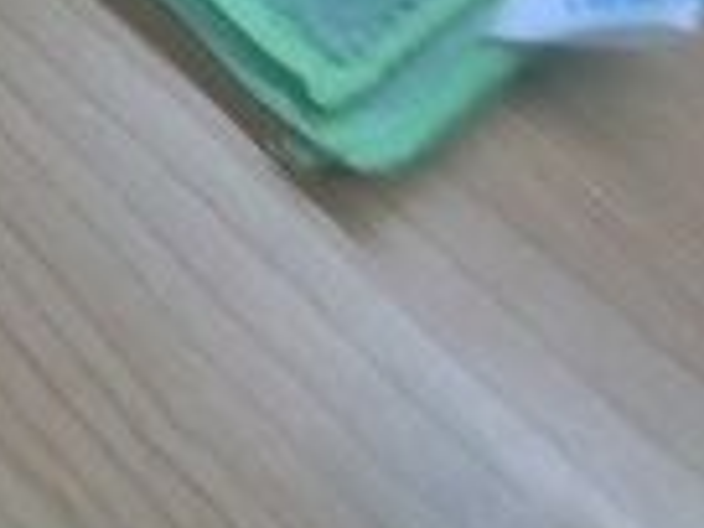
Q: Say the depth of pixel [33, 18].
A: 188 millimetres
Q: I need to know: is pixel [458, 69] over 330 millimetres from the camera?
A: No
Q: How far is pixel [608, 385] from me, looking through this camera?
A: 163 millimetres
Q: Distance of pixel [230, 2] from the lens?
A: 167 millimetres
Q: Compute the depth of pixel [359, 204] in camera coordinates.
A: 174 millimetres
